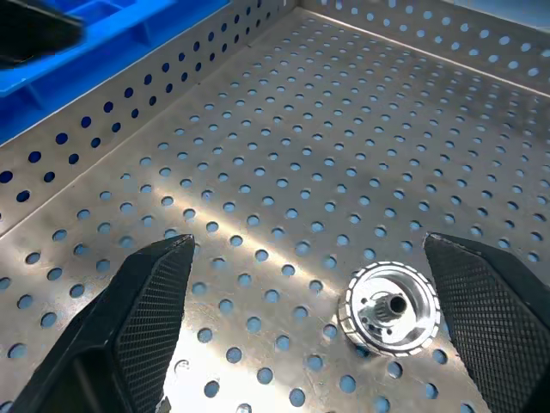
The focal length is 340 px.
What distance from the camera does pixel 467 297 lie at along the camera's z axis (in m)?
0.08

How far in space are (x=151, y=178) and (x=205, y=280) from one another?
3.00 inches

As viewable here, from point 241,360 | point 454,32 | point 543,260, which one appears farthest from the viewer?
point 454,32

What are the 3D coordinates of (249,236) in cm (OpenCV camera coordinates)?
(-1.1, 1.7, 19.1)

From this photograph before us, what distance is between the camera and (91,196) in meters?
0.20

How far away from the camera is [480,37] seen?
0.29 meters

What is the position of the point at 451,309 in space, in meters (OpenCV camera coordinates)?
(0.048, 0.027, 0.088)

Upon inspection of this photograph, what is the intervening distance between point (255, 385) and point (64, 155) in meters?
0.16

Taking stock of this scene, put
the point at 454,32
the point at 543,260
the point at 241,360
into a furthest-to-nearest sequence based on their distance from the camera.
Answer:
the point at 454,32 > the point at 543,260 > the point at 241,360

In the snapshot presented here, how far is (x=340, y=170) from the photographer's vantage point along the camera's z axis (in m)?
0.23

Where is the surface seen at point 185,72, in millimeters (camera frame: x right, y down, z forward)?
(-61, -96, 247)

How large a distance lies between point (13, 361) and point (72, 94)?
0.13 metres

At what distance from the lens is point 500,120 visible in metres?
0.27

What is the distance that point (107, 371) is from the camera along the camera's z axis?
0.06 m

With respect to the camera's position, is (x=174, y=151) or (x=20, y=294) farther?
(x=174, y=151)

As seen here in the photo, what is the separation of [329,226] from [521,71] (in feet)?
0.80

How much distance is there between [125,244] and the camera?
18.1cm

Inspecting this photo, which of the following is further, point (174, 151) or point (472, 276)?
point (174, 151)

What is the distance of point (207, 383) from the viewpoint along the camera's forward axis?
147 mm

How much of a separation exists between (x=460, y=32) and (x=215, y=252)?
0.942ft

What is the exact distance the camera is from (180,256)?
0.304 feet

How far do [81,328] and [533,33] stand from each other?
0.36 m
